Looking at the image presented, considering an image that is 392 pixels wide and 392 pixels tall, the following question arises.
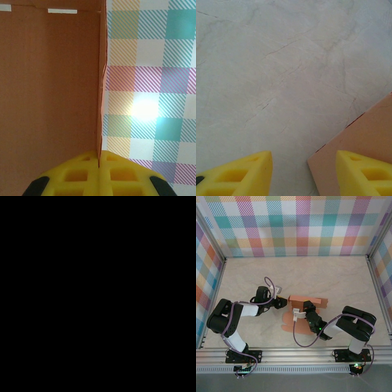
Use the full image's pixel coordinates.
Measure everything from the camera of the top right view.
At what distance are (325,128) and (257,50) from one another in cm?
11.1

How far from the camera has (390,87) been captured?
0.890 feet

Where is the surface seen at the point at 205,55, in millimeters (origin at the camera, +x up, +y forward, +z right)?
(38, 148, -80)

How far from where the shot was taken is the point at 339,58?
240 millimetres

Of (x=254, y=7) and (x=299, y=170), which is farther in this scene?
(x=254, y=7)

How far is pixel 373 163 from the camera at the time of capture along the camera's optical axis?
0.230ft

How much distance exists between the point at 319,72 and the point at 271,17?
97 millimetres

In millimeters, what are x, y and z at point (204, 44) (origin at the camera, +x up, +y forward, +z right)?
(50, 152, -83)

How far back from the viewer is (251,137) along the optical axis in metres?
0.134

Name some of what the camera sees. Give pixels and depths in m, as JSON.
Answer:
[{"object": "paper box", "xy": [386, 126], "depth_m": 0.073}]

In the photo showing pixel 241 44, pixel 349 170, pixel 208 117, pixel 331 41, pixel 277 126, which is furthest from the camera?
pixel 331 41

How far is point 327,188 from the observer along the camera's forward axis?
0.118m

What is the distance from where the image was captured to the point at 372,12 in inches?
15.56

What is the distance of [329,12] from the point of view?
0.955ft

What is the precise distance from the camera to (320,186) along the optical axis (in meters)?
0.126

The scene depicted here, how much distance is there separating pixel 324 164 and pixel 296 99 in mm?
75

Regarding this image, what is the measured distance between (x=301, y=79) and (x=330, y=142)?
9.5 centimetres

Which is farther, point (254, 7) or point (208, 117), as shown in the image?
point (254, 7)
